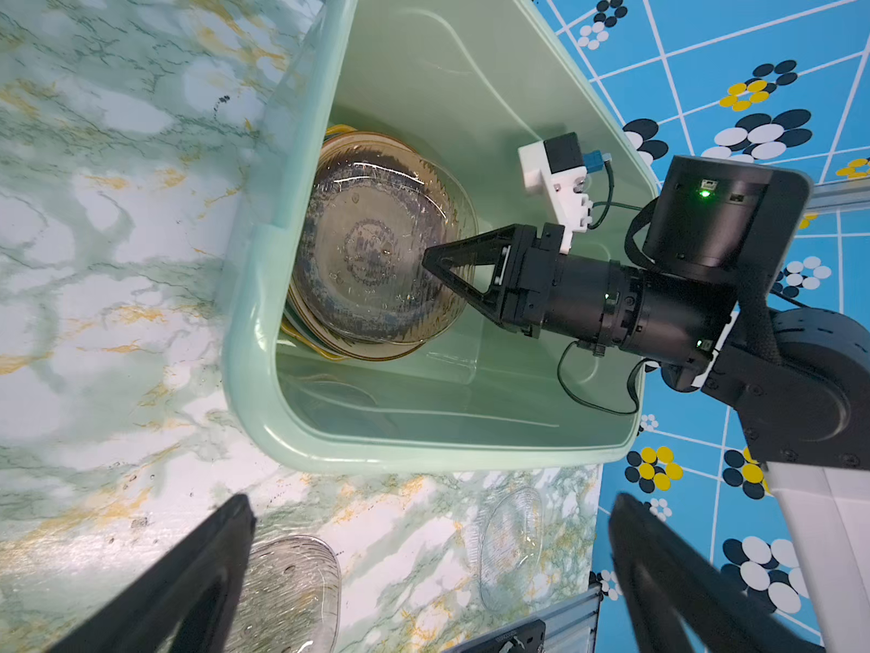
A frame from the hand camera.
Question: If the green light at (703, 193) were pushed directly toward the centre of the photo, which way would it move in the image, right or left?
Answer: left

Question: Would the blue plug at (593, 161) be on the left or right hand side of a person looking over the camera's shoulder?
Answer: right

